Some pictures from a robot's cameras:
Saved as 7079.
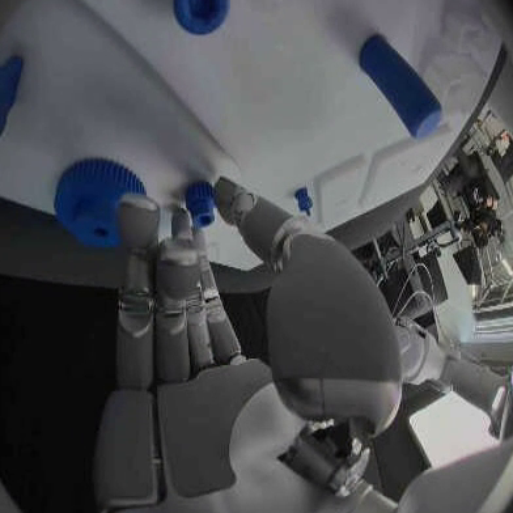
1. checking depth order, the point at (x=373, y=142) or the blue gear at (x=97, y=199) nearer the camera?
Going with the blue gear at (x=97, y=199).
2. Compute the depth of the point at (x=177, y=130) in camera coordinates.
The camera is 7.5 centimetres from the point at (x=177, y=130).
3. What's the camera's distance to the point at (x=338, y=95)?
Depth: 7.5 centimetres.
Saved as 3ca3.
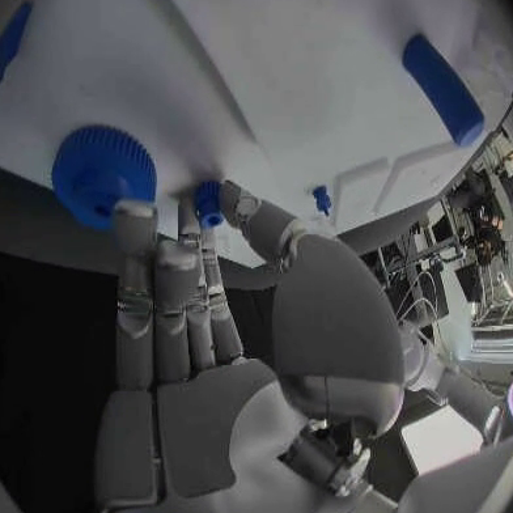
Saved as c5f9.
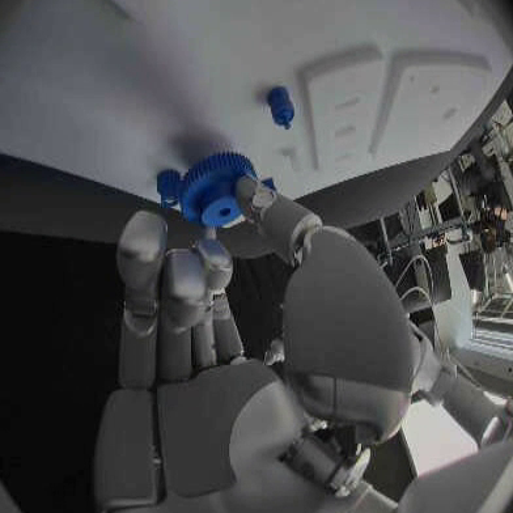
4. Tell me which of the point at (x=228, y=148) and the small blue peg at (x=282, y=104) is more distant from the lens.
The point at (x=228, y=148) is deeper.
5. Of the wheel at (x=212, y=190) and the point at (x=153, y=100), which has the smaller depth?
Looks like the point at (x=153, y=100).
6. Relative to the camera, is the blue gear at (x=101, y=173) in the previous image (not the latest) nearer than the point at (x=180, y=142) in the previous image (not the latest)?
Yes
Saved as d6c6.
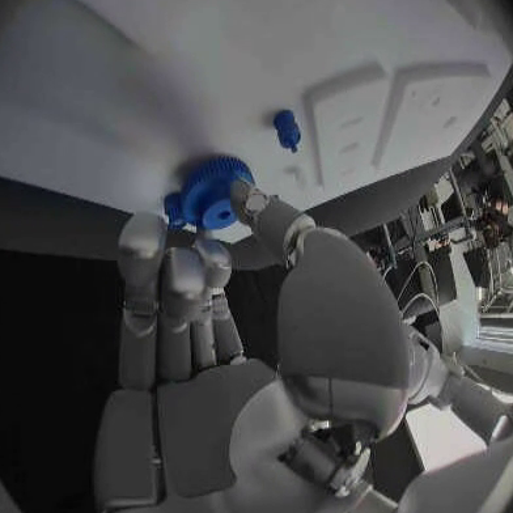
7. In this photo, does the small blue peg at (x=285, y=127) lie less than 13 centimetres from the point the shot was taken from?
Yes
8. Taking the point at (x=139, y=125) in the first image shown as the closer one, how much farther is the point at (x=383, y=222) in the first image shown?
36.7 centimetres behind.
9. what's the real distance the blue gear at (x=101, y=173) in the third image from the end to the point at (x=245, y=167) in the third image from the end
Estimated: 8.4 centimetres.
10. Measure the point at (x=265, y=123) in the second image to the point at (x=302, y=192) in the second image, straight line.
Close to 8.5 centimetres.
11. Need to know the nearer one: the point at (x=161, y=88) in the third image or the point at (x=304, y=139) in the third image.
Should be the point at (x=161, y=88) in the third image.
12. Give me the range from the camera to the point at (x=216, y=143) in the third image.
Around 12.2 centimetres.
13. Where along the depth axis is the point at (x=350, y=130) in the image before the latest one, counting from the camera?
12.2 centimetres from the camera.
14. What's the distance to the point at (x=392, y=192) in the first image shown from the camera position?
It's roughly 22.9 centimetres from the lens.
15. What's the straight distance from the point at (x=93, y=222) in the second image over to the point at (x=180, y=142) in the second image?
6.4 centimetres or so.
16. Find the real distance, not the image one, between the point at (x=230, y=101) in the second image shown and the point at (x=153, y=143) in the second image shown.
Somewhere around 4.2 centimetres.
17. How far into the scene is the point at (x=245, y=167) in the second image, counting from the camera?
Roughly 11.1 centimetres.
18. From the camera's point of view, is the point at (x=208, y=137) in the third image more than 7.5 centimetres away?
Yes
